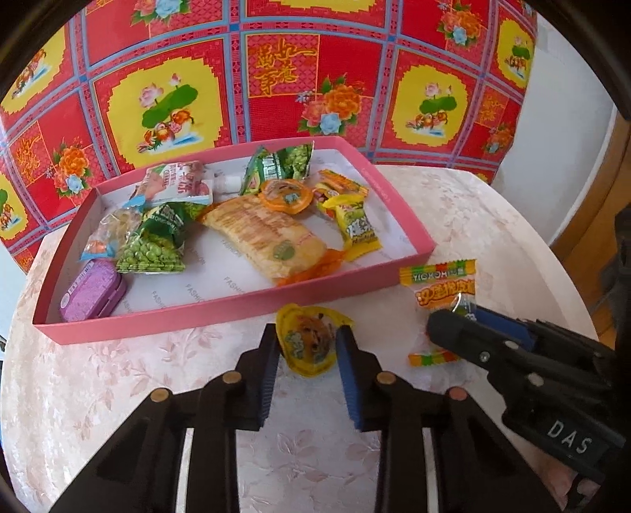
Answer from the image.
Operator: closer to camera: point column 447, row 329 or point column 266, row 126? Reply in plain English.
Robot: Point column 447, row 329 is in front.
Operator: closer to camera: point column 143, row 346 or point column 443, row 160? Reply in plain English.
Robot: Point column 143, row 346 is in front.
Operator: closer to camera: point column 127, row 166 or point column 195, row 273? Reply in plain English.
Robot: Point column 195, row 273 is in front.
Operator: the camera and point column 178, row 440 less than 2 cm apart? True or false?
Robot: false
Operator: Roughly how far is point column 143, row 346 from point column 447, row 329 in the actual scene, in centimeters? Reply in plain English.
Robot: roughly 17.3 cm
